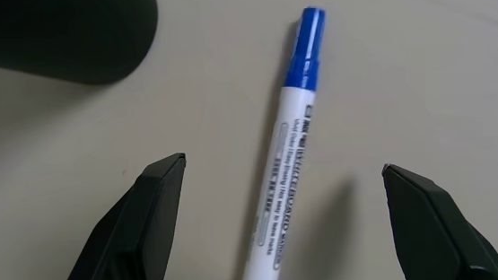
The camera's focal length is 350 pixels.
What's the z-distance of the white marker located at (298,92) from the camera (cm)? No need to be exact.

15 cm

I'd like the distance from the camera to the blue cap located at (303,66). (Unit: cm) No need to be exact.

15 cm

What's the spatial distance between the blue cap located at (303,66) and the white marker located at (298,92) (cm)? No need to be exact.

1 cm

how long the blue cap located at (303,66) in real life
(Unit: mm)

35 mm

